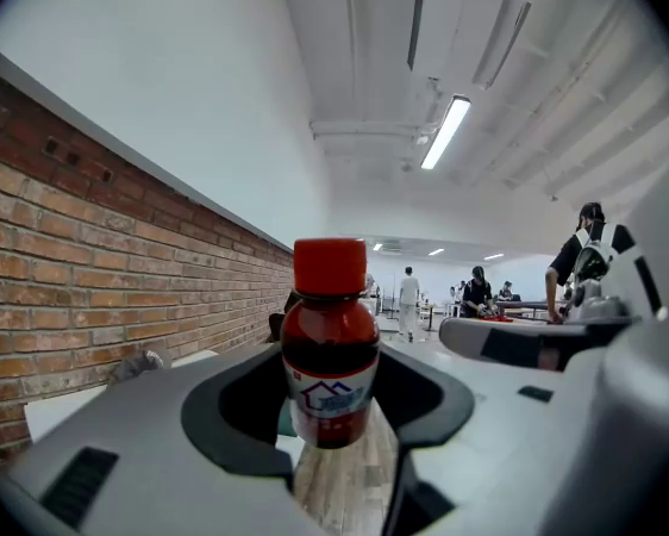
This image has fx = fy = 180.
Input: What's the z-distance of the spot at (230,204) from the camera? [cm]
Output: around 70.1 cm
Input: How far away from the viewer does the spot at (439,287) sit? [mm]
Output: around 5819 mm
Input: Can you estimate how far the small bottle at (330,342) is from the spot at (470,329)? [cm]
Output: around 9.4 cm
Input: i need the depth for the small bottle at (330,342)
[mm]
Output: around 83 mm
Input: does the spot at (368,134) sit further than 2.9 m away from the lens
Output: no
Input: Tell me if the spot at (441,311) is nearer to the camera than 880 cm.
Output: yes
